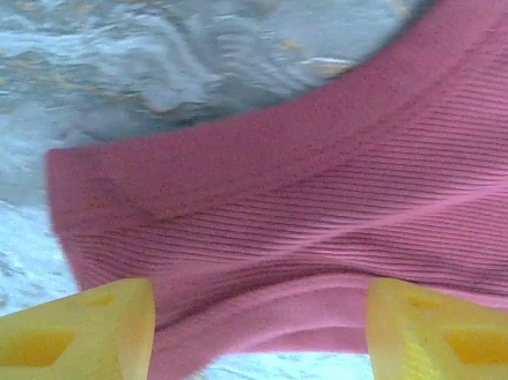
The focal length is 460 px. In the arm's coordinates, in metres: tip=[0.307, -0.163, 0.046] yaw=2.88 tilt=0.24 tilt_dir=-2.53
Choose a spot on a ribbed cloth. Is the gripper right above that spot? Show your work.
Ribbed cloth: at (451, 168)
Where the gripper would land: (246, 250)
Gap right in the image: about 0.054 m
Gap up in the image: about 0.019 m
Image right, in the arm's axes = (cos(yaw), sin(yaw)) = (cos(2.88), sin(2.88)) = (-0.966, 0.259)
Image up, in the arm's axes = (-sin(yaw), cos(yaw)) = (-0.259, -0.966)
Move = gap right * image right + gap up * image up = 0.054 * (-0.966, 0.259) + 0.019 * (-0.259, -0.966) = (-0.057, -0.004) m
Target = tip + move = (0.307, -0.163) + (-0.057, -0.004) = (0.250, -0.167) m
Length of the move = sqrt((-0.057)^2 + (-0.004)^2) = 0.057 m
Lined up (within 0.02 m)? 0.057 >= 0.02, so no
